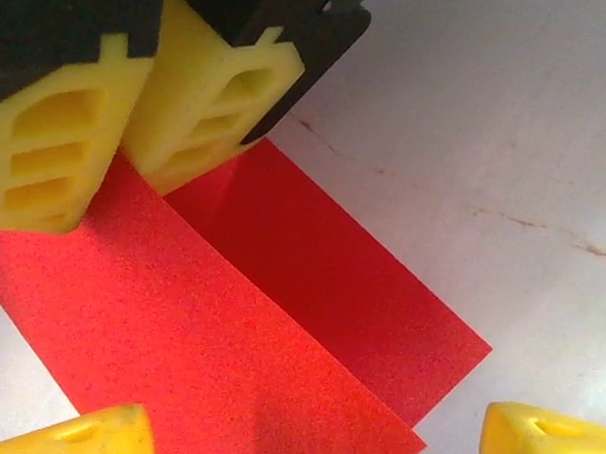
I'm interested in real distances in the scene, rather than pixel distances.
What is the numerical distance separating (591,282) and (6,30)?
11.2cm

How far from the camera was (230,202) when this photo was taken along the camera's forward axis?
144mm

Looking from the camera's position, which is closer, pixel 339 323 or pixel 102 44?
pixel 102 44

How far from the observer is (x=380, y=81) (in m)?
0.132

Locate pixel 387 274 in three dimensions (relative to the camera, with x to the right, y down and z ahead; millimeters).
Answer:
(20, 11, 129)

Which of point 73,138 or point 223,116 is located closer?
point 73,138

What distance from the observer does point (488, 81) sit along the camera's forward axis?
0.401ft

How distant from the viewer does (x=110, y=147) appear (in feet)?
0.274

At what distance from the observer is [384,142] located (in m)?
0.131

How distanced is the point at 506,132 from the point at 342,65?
0.142 feet

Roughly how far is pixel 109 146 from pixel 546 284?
0.092 m

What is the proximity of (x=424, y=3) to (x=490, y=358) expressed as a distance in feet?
0.276

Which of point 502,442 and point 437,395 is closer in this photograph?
point 502,442

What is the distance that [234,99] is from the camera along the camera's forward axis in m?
0.093

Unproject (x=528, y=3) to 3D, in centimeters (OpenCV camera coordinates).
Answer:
(5.0, -5.0, 11.9)

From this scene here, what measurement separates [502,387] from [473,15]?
0.084 metres

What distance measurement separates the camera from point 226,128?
102 mm

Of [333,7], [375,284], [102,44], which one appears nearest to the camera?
[102,44]

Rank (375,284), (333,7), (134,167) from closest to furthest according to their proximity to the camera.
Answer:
(333,7) < (134,167) < (375,284)

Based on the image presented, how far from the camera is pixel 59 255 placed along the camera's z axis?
12.6cm

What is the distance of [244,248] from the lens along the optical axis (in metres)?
0.141

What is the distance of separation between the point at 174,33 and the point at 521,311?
90mm

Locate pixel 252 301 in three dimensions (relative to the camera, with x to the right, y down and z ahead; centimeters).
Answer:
(-1.0, 1.5, 10.6)
